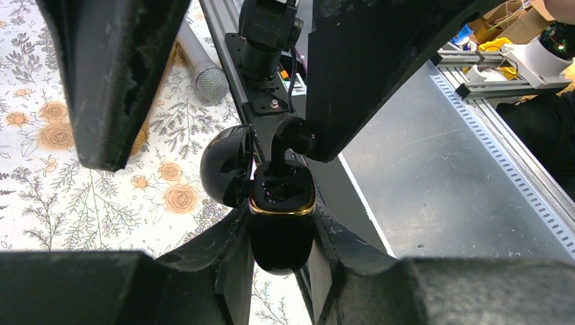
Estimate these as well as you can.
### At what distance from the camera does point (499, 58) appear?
About 818 millimeters.

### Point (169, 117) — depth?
About 437 millimeters.

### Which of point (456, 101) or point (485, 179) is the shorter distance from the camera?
Going with point (485, 179).

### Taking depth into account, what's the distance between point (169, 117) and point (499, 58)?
About 867 millimeters apart.

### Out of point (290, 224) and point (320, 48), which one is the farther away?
That would be point (320, 48).

